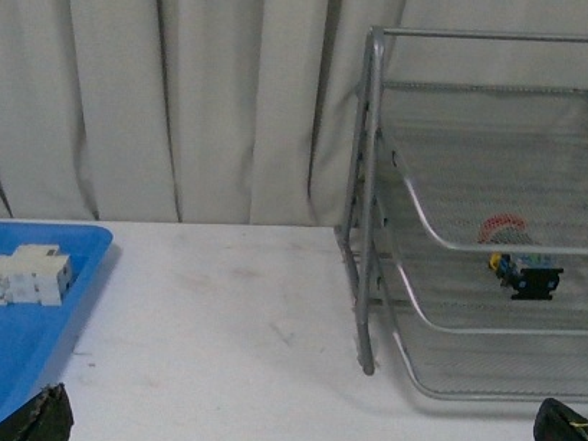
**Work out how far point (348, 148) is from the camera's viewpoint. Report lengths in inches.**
27.3 in

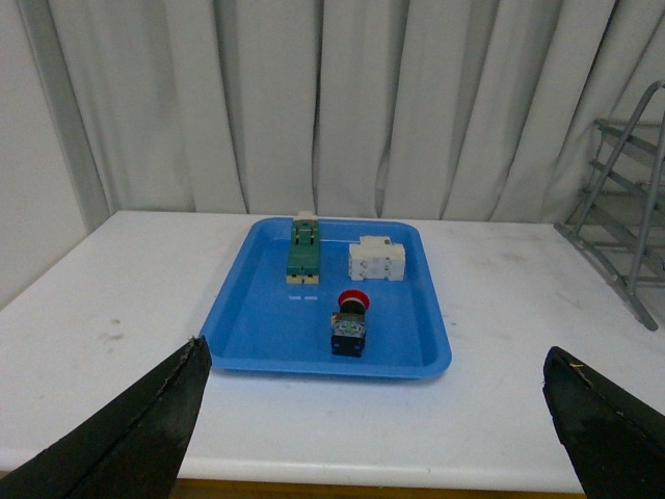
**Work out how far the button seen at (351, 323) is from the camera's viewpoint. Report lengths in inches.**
17.9 in

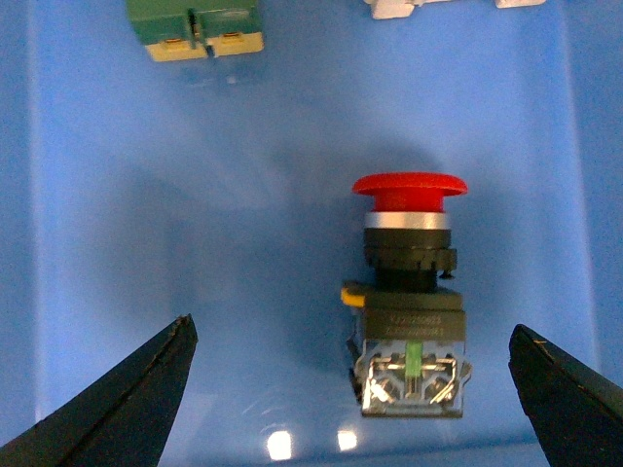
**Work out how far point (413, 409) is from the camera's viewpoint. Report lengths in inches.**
4.6 in

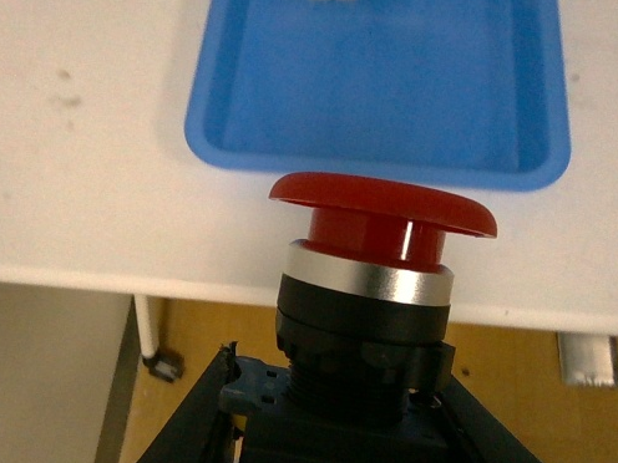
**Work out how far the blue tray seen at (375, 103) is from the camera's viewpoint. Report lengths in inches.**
15.8 in

